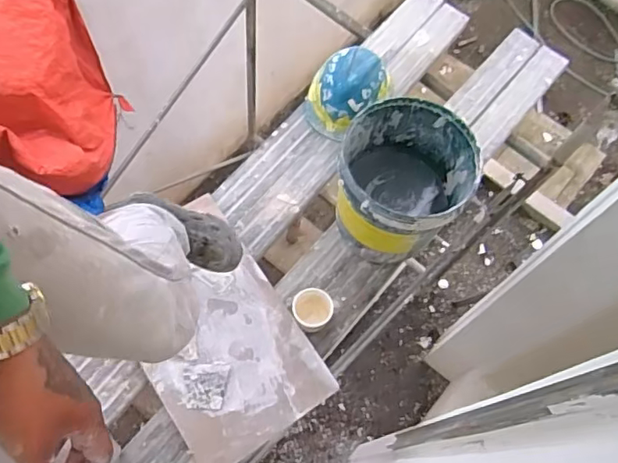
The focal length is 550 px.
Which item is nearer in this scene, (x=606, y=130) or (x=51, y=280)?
(x=51, y=280)

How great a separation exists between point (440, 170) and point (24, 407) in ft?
3.863

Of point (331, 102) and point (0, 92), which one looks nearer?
point (331, 102)

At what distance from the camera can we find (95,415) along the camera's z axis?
41.6cm

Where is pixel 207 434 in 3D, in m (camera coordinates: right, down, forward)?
(-0.229, 0.456, 1.243)

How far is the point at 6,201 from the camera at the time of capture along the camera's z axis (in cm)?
52.5

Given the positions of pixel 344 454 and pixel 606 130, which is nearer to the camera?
pixel 606 130

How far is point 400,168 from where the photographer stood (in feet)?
4.624

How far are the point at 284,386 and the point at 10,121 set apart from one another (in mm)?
1438

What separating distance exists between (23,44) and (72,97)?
0.240m

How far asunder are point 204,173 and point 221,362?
1.730 metres

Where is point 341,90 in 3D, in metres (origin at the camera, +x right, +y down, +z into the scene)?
(0.086, -0.373, 1.465)

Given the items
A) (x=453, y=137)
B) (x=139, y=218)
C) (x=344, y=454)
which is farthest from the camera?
(x=344, y=454)

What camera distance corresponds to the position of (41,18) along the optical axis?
194.3 cm

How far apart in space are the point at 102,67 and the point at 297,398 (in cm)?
184.4

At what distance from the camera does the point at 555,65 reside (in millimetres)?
1725

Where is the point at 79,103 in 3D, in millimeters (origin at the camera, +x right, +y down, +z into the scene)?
(-872, -489, 2108)

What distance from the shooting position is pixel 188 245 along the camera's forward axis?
3.907 feet

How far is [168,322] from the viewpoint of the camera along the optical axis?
725mm

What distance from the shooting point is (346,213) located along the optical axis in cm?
130.5

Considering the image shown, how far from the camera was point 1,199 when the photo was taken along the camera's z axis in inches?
20.50

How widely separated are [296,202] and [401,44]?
2.129ft

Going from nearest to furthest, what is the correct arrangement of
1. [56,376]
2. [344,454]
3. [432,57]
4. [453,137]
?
[56,376]
[453,137]
[432,57]
[344,454]
